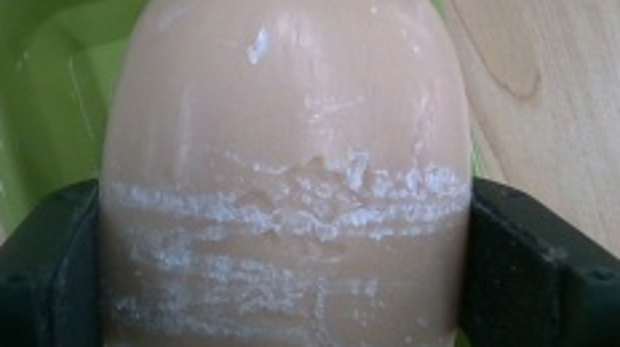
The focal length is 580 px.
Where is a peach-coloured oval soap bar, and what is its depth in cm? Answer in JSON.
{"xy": [284, 190], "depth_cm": 7.0}
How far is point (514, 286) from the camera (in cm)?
7.6
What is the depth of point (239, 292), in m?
0.073
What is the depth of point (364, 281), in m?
0.074
